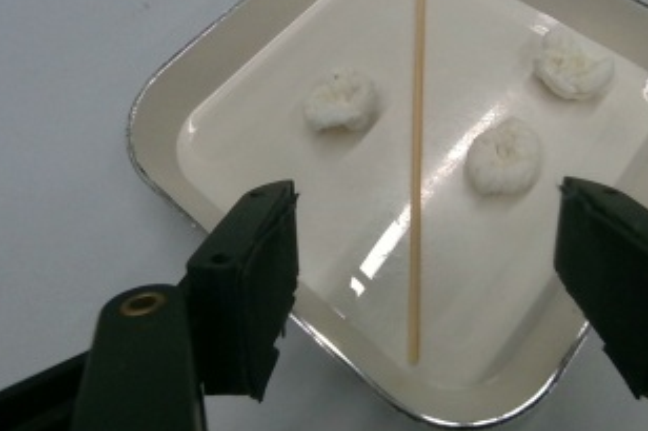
is the puffs at 501,156 over 1 cm wide
True or false?
True
Please compute the straight-line distance between the skewer at 417,162 and the puffs at 501,156. Tell me briefly.
~2.7 cm
